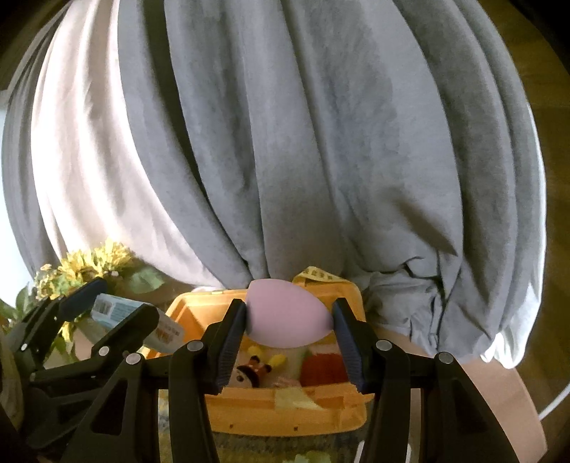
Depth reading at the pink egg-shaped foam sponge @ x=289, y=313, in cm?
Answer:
10.9 centimetres
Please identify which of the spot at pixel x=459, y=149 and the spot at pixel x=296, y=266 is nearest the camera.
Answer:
the spot at pixel x=459, y=149
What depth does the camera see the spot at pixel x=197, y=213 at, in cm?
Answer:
33.8 centimetres
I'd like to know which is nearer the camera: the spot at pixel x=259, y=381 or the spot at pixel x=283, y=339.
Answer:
the spot at pixel x=283, y=339
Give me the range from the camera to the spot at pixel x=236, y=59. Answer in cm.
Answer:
25.1 centimetres
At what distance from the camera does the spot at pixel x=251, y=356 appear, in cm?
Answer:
34.6 centimetres
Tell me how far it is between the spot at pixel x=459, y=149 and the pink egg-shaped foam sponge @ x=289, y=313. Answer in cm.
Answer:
27.2 centimetres
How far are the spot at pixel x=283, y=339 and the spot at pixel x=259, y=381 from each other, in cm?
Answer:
24.4 centimetres
